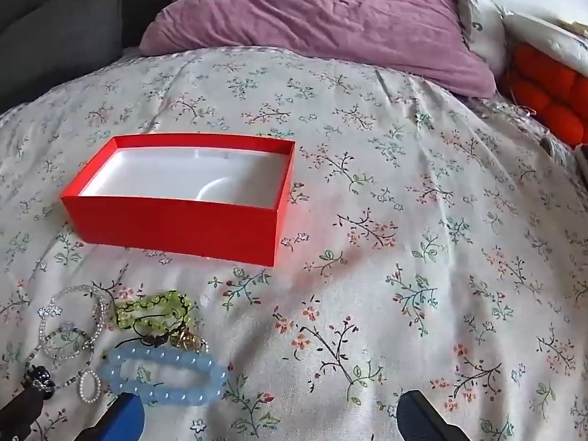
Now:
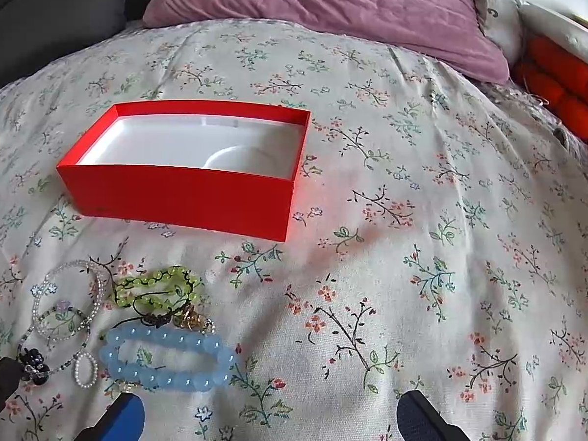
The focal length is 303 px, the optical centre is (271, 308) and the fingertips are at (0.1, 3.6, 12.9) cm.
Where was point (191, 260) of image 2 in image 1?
[186, 285]
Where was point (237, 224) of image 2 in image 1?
[228, 251]
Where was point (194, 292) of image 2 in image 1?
[188, 314]
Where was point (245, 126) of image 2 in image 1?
[235, 157]
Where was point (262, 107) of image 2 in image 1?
[250, 138]
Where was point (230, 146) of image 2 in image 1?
[220, 177]
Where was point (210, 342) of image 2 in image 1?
[204, 360]
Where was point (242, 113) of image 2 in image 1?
[232, 145]
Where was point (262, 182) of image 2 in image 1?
[249, 212]
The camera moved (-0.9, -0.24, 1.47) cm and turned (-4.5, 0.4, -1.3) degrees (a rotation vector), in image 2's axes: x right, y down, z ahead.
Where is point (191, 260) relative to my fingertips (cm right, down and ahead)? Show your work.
In image 1: (186, 285)
Lens distortion: small
Without the rotation = (186, 285) rotated by (4.5, -0.4, 1.3) degrees = (184, 259)
Parallax in x = 184 - 191 = -7 px, too small to triangulate
Estimated depth ≈ 19.6 cm
Right of the camera ≈ -5.4 cm
Down from the camera ≈ -3.2 cm
Offset = (right, down, depth) - fingertips = (-5.4, -3.2, 19.6) - (0.1, 3.6, 12.9) = (-5.5, -6.8, 6.7) cm
Between the fingers? no
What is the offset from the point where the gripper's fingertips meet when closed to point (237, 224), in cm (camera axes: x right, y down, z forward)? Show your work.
In image 1: (228, 251)
Lens distortion: small
Without the rotation = (228, 251) rotated by (4.5, -0.4, 1.3) degrees = (227, 225)
Parallax in x = 227 - 237 = -10 px
Pixels from centre = 227 - 271 = -44 px
Depth = (focal length × move right - pixels from centre × move ahead) / parallax = (303 × (-0.9) - (-44) × 1.47) / (-10) = (-272.7 - (-64.68)) / (-10) = -208.02 / (-10) = 20.8 cm
Right of the camera ≈ -2.5 cm
Down from the camera ≈ -5.9 cm
Offset = (right, down, depth) - fingertips = (-2.5, -5.9, 20.8) - (0.1, 3.6, 12.9) = (-2.6, -9.5, 7.9) cm
Between the fingers? no
